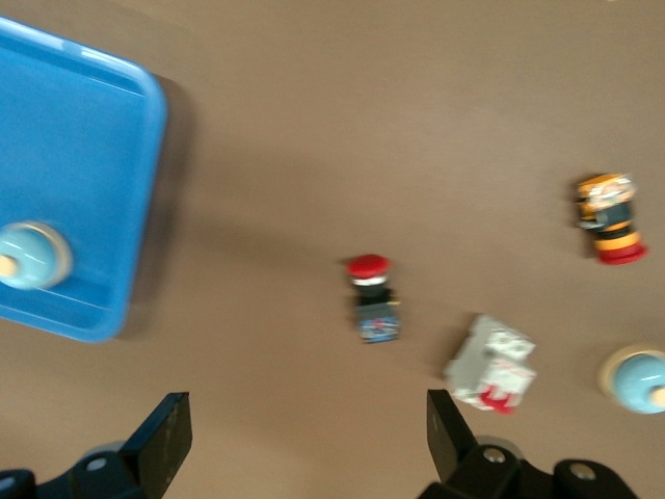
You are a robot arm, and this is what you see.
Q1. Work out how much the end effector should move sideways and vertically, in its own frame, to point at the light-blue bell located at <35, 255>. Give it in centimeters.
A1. Move 26.1 centimeters to the left and 3.2 centimeters up.

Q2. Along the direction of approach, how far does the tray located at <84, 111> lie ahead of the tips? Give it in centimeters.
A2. Close to 21.6 centimeters.

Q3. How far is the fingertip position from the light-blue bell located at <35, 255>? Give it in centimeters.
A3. It measures 33.5 centimeters.

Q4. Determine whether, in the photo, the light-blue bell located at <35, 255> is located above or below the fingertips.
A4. In the photo, the light-blue bell located at <35, 255> is above the fingertips.

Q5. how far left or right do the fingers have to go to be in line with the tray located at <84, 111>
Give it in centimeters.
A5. About 21.2 centimeters to the left, I think.

